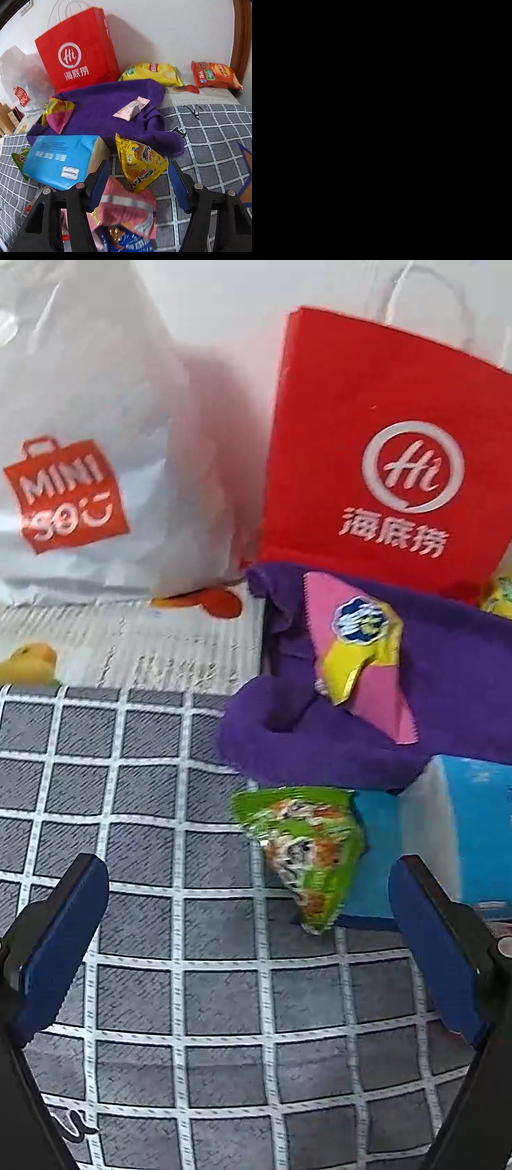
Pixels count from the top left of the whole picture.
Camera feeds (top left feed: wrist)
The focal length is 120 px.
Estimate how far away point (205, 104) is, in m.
0.244
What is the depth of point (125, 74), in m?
0.323
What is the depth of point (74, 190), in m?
0.065
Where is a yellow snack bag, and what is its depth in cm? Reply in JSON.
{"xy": [140, 162], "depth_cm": 12.5}
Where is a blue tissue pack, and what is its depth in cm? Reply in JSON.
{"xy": [59, 161], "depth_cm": 13.2}
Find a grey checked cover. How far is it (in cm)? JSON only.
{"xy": [223, 135], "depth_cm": 19.0}
